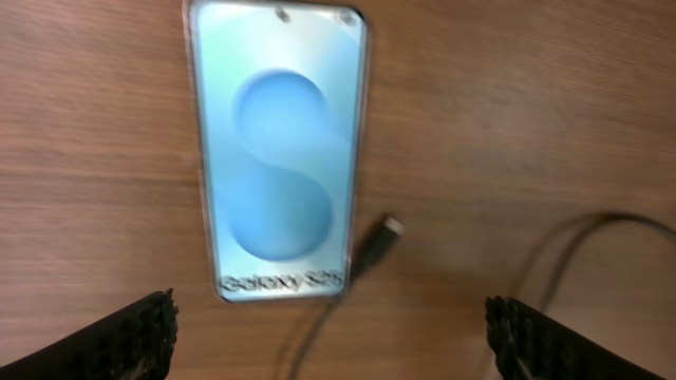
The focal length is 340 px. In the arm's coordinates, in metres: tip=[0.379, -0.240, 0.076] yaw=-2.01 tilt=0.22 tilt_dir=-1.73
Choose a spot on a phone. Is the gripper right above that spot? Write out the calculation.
Phone: pixel (280, 52)
Where the gripper would land: (301, 196)
Error right in the picture ~ -0.007 m
Error up in the picture ~ 0.066 m
Picture right, in the arm's axes = (cos(yaw), sin(yaw)) = (cos(-2.01), sin(-2.01)) = (-0.425, -0.905)
Picture up, in the arm's axes = (-sin(yaw), cos(yaw)) = (0.905, -0.425)
Move = error right * picture right + error up * picture up = -0.007 * (-0.425, -0.905) + 0.066 * (0.905, -0.425) = (0.063, -0.022) m
Target = tip + move = (0.379, -0.240) + (0.063, -0.022) = (0.442, -0.262) m
Length of the move = sqrt(0.063**2 + (-0.022)**2) = 0.067 m
Lined up (within 0.02 m)? 0.067 >= 0.02, so no
